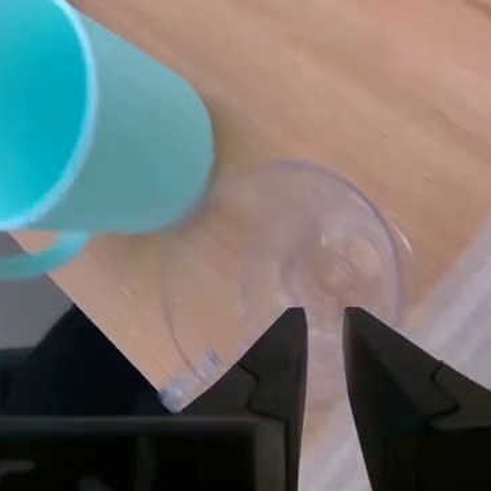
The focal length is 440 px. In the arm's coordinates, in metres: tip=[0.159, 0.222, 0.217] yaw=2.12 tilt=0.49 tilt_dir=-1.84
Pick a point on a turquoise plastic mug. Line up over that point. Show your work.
Turquoise plastic mug: pixel (66, 131)
Where the gripper would land: (383, 289)
Error right in the picture ≈ -0.148 m
Error up in the picture ≈ 0.075 m
Picture right, in the arm's axes = (cos(yaw), sin(yaw)) = (cos(2.12), sin(2.12)) = (-0.522, 0.853)
Picture up, in the arm's axes = (-sin(yaw), cos(yaw)) = (-0.853, -0.522)
Move = error right × picture right + error up × picture up = -0.148 × (-0.522, 0.853) + 0.075 × (-0.853, -0.522) = (0.013, -0.165) m
Target = tip + move = (0.159, 0.222) + (0.013, -0.165) = (0.172, 0.057) m
Length of the move = √(0.013² + (-0.165)²) = 0.166 m
Already lined up (within 0.02 m)? 0.166 ≥ 0.02, so no
